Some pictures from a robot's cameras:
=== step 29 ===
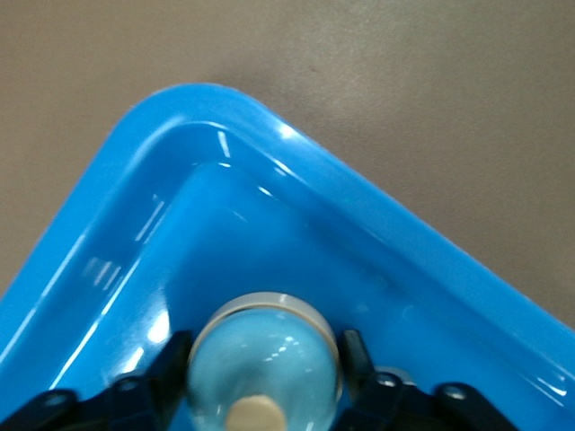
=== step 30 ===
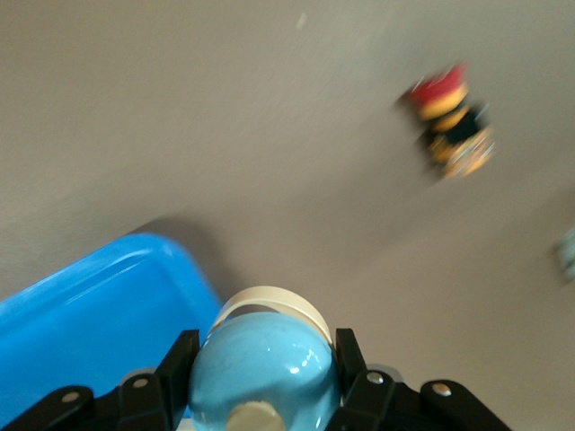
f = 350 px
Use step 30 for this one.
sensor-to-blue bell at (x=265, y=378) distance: 11.4 cm
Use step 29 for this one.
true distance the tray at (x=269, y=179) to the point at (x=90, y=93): 8.5 cm
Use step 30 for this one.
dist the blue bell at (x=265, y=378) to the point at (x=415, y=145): 23.3 cm
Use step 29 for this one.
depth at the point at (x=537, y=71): 14.2 cm
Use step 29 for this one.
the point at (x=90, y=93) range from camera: 14.6 cm
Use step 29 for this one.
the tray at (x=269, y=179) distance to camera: 13.8 cm
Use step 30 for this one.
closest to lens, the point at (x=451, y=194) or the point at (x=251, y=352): the point at (x=251, y=352)
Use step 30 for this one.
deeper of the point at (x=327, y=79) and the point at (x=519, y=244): the point at (x=519, y=244)
